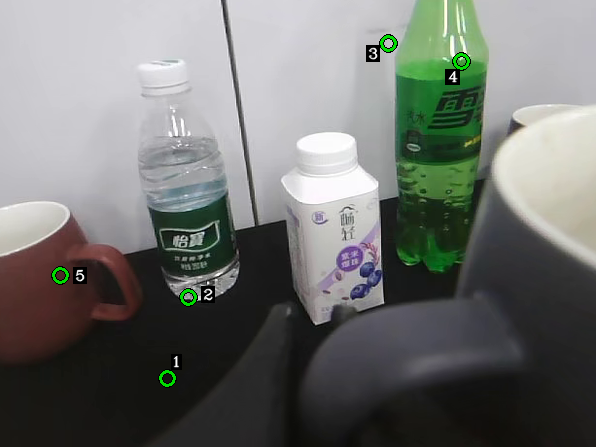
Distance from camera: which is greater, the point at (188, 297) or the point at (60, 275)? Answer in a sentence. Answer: The point at (188, 297) is deeper.
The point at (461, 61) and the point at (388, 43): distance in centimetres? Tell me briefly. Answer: Roughly 13.1 centimetres in a straight line.
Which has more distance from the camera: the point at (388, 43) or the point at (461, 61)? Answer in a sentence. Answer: My answer is the point at (388, 43).
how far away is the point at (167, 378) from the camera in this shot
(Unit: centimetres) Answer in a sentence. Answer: The point at (167, 378) sits about 29.0 centimetres away.
